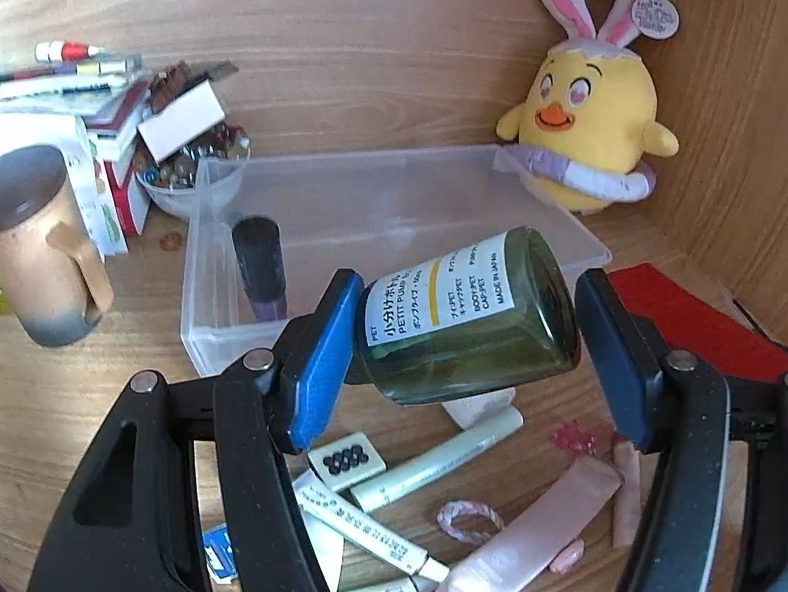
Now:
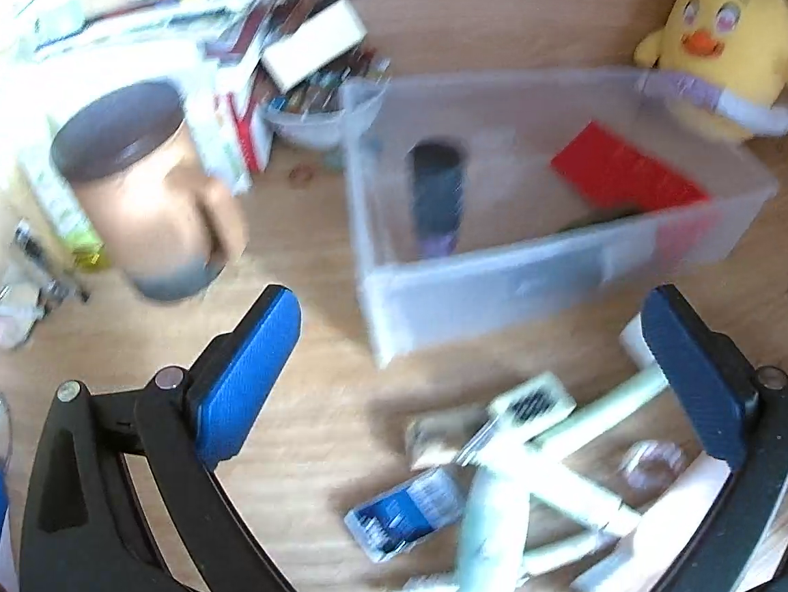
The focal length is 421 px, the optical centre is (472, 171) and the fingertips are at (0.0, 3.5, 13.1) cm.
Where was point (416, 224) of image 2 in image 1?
[247, 290]
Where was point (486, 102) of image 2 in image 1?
[340, 179]
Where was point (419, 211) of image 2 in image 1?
[245, 279]
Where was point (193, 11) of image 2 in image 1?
[81, 84]
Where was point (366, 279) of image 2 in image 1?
[186, 335]
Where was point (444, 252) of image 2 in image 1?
[276, 317]
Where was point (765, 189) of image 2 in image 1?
[599, 257]
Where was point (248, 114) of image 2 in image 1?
[125, 181]
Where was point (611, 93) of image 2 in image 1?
[463, 169]
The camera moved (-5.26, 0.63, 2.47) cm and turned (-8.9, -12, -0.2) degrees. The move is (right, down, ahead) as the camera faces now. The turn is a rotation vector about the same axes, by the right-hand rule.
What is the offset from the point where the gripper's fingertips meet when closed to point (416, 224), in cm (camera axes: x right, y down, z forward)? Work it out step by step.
Match in image 1: (247, 290)
Lens distortion: too large to triangulate
Estimated depth ~ 20.8 cm
Right of the camera = (x - centre x) * depth / focal length = (416 - 472) * 20.8 / 421 = -2.8 cm
Down from the camera = (y - centre y) * depth / focal length = (224 - 171) * 20.8 / 421 = 2.6 cm
Offset = (right, down, depth) - fingertips = (-2.8, 2.6, 20.8) - (0.0, 3.5, 13.1) = (-2.8, -0.9, 7.7) cm
Between the fingers? no
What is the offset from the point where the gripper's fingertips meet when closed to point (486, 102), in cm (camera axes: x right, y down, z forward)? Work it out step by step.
Match in image 1: (340, 179)
Lens distortion: too large to triangulate
Estimated depth ~ 30.5 cm
Right of the camera = (x - centre x) * depth / focal length = (486 - 472) * 30.5 / 421 = 1.0 cm
Down from the camera = (y - centre y) * depth / focal length = (102 - 171) * 30.5 / 421 = -5.0 cm
Offset = (right, down, depth) - fingertips = (1.0, -5.0, 30.5) - (0.0, 3.5, 13.1) = (1.0, -8.5, 17.4) cm
Between the fingers? no
